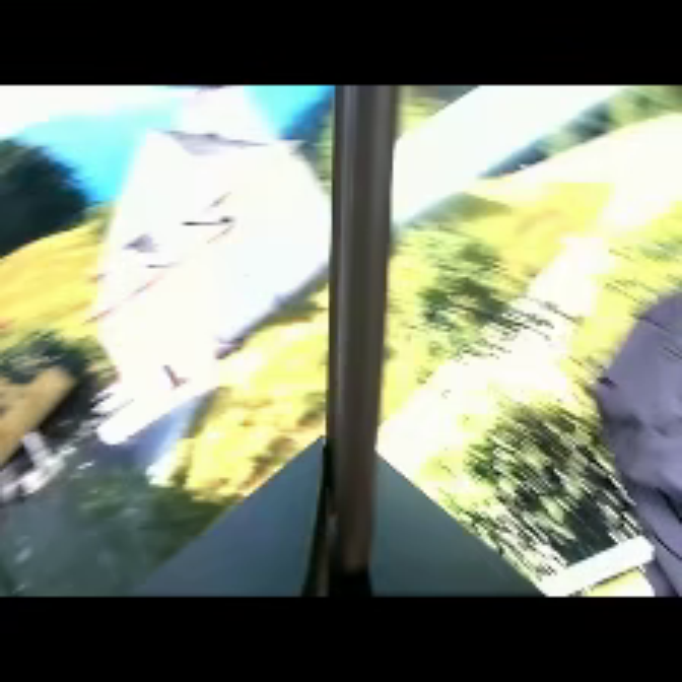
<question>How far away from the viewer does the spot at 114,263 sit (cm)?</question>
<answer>It's 54.9 cm away.</answer>
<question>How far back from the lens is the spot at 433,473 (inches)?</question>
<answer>It's 18.9 in away.</answer>
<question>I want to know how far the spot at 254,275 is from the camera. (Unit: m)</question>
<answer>Somewhere near 0.528 m.</answer>
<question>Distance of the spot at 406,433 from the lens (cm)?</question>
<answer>Maybe 49.0 cm.</answer>
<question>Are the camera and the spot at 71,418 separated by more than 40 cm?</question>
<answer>Yep</answer>
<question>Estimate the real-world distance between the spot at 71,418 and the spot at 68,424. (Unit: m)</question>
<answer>It comes to 0.005 m.</answer>
